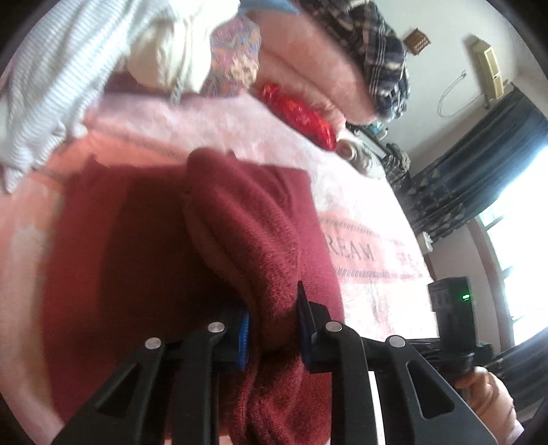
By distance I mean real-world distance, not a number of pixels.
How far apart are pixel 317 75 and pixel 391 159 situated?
1.623 meters

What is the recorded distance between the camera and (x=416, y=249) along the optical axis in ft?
2.268

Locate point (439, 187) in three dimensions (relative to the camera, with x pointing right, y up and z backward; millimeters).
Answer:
(1966, 529, -1874)

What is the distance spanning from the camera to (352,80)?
1.708 ft

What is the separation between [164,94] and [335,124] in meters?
0.573

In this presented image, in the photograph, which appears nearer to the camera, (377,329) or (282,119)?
(377,329)

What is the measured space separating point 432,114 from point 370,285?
8.013 feet

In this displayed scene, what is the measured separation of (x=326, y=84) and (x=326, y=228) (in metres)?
0.509

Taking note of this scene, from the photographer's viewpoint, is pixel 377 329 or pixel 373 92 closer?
pixel 377 329

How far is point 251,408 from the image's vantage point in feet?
0.265

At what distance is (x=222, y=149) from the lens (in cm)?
32.3

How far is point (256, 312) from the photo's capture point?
9.5 centimetres

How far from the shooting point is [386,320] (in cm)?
34.5

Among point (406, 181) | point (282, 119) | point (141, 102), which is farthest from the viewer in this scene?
point (406, 181)

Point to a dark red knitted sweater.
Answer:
(137, 257)

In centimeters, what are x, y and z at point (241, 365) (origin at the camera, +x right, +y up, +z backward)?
(-1.1, -4.7, -6.3)

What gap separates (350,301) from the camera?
314mm

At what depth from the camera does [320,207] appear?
407mm
